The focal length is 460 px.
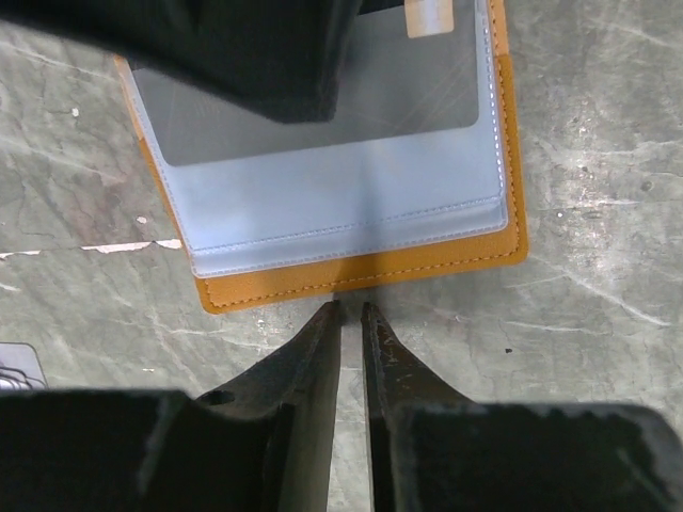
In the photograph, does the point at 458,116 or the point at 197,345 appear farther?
the point at 197,345

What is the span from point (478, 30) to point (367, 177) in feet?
0.148

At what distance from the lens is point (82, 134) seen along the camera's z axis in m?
0.145

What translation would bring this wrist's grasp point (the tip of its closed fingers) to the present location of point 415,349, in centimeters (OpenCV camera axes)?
(2.2, 1.3, 0.5)

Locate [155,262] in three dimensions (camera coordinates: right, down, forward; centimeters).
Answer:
(-6.2, 0.2, 15.8)

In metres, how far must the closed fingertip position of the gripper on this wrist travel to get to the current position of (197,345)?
0.059

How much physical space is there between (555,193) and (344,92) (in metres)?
0.066

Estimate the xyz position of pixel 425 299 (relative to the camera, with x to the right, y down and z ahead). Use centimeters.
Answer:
(2.7, 1.4, 14.7)

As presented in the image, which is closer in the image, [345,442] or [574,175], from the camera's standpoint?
[574,175]

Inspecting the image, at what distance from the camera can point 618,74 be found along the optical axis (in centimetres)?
11.5

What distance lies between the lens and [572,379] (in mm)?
149

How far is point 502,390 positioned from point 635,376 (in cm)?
4.4

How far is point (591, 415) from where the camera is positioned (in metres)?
0.032

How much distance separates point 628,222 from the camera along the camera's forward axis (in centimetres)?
12.8

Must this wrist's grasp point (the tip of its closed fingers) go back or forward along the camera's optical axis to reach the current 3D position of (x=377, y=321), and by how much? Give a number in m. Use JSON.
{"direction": "back", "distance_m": 0.029}

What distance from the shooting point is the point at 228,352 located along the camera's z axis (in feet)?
0.547

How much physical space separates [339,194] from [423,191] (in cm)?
2.3

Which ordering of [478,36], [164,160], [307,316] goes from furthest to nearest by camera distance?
[307,316], [164,160], [478,36]

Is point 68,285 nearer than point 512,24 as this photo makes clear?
No

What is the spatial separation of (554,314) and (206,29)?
0.126 m

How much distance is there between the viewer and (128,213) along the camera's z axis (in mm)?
152

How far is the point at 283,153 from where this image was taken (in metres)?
0.127

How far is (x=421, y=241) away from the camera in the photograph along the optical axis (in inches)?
5.21

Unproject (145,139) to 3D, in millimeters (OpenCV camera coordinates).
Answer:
(-54, -32, 130)

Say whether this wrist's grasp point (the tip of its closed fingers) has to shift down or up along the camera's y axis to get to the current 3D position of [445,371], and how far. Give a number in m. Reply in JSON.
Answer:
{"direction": "down", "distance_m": 0.021}

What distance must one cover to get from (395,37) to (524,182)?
0.054m

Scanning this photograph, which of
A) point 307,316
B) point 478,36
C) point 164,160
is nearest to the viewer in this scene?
point 478,36
